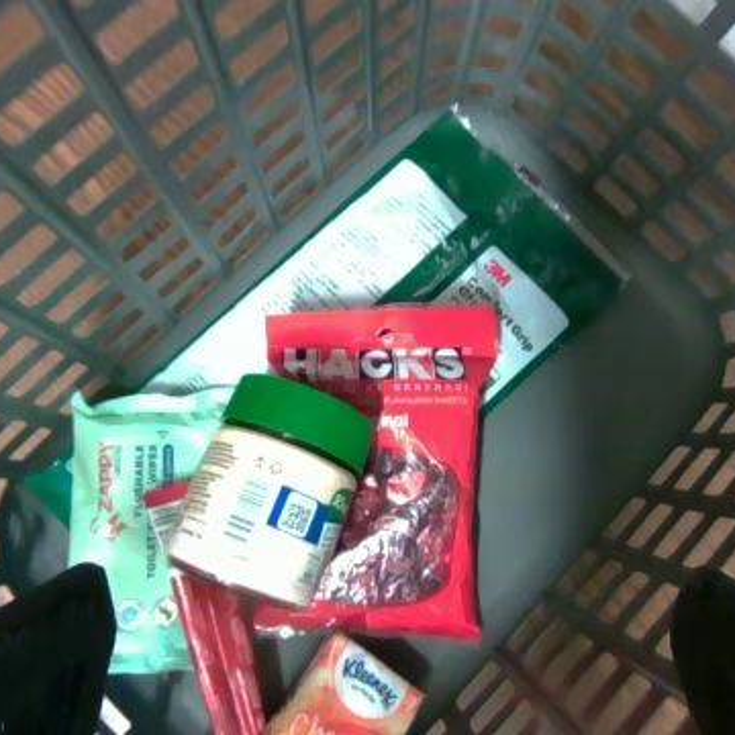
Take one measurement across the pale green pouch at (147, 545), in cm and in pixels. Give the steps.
Physical size ≈ 12.9 cm
Endpoints: (144, 673), (152, 396)
Size in the image = √((152 - 144)² + (673 - 396)²) = 277 px
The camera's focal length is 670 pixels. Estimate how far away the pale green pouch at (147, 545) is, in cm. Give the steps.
Distance from the camera = focal length × physical size / size in the image = 670 × 12.9 / 277 = 31.2 cm
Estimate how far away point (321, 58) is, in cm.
26.7
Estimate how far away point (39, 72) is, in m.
0.172
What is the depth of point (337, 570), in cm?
31.5
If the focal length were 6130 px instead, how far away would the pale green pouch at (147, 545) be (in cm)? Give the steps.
Distance from the camera = focal length × physical size / size in the image = 6130 × 12.9 / 277 = 285.5 cm
